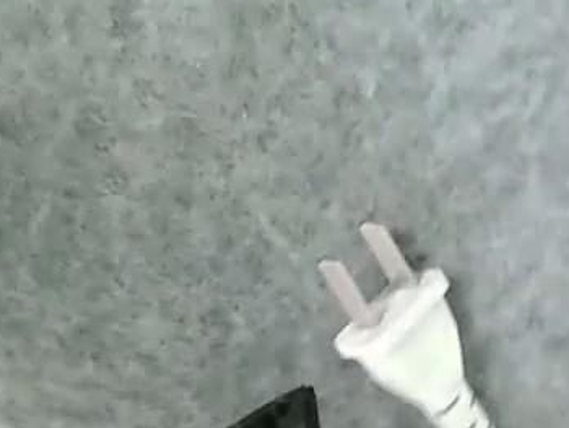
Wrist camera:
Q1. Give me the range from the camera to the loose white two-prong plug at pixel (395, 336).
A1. around 5.8 in

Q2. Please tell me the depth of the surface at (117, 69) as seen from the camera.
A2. around 6.2 in

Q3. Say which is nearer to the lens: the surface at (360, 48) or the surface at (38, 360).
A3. the surface at (360, 48)

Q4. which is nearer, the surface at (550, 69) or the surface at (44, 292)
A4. the surface at (550, 69)

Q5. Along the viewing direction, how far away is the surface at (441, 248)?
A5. around 5.9 in

